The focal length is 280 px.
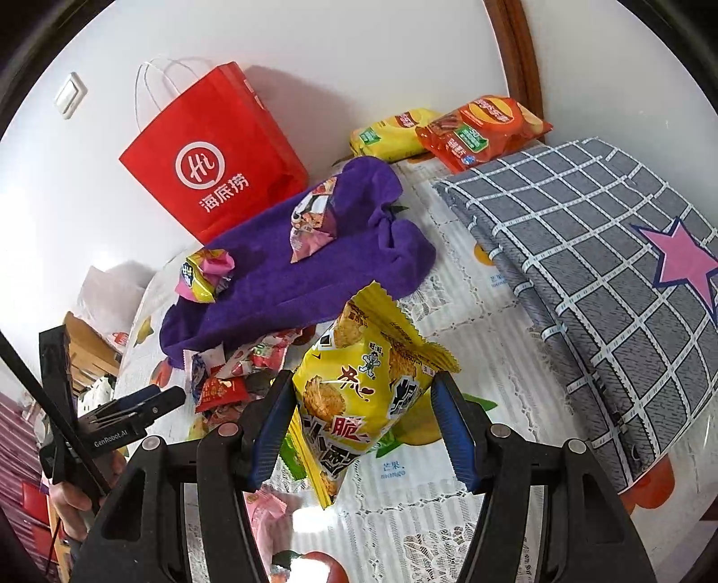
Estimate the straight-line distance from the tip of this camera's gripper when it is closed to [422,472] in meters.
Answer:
0.086

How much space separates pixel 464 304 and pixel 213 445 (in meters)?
0.201

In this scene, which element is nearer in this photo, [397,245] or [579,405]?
[579,405]

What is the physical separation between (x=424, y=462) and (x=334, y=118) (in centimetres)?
52.5

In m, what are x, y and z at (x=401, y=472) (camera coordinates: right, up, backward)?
(0.025, -0.111, -0.159)

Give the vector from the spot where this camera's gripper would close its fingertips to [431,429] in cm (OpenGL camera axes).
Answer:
(4.4, -4.7, -4.1)

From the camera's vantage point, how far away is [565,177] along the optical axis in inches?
8.57

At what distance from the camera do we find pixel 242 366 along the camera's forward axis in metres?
0.217

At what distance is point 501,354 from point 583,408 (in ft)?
0.242

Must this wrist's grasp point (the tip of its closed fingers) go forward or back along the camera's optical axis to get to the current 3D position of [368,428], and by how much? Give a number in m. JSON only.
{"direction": "back", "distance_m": 0.031}

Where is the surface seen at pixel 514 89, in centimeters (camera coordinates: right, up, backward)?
(30.4, 44.1, -37.1)

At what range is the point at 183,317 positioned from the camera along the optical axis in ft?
1.071

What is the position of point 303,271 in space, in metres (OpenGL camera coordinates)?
(-0.070, 0.038, -0.311)

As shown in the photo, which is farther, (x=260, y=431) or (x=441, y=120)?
(x=441, y=120)

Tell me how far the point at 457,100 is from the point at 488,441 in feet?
1.906

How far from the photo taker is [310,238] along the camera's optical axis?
0.309 meters

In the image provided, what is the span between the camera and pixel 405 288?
0.235 meters

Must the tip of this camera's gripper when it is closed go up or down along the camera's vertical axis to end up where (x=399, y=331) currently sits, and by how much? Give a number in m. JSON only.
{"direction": "up", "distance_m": 0.026}

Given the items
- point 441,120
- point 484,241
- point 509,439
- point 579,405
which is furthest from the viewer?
point 441,120

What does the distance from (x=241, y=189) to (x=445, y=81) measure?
42.5 centimetres

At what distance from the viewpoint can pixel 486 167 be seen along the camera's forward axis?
10.41 inches

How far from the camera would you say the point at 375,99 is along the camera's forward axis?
15.81 inches

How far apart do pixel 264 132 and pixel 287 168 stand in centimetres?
7.5

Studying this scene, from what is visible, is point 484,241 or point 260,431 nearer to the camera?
point 260,431

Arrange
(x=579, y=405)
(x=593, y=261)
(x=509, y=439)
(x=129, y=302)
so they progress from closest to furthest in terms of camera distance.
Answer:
(x=509, y=439), (x=579, y=405), (x=593, y=261), (x=129, y=302)

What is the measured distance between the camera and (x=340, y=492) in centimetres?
16.4

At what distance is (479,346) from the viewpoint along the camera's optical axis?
0.191 metres
